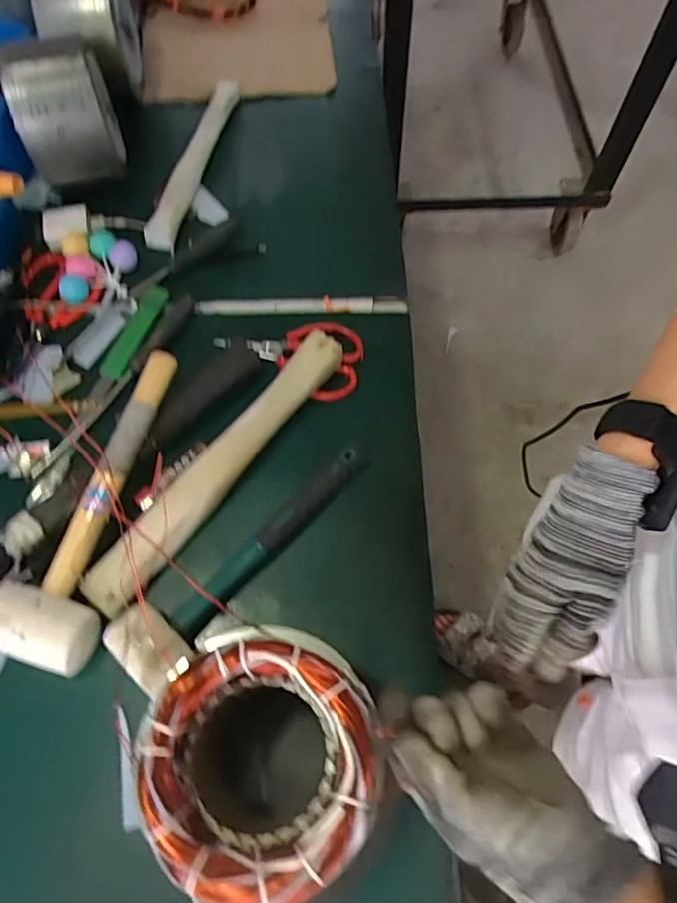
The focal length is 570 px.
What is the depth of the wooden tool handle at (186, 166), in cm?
72.6
